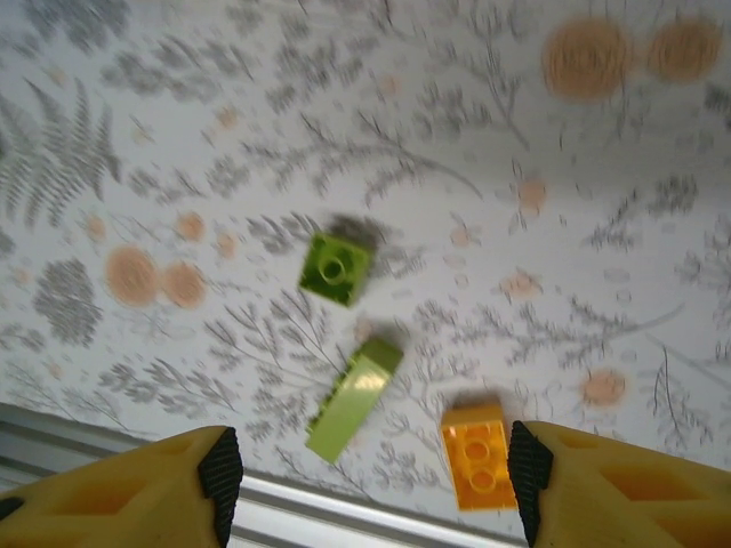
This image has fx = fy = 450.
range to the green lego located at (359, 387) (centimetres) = 22.8
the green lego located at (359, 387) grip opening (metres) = 0.023
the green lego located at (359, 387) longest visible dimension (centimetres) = 6.9
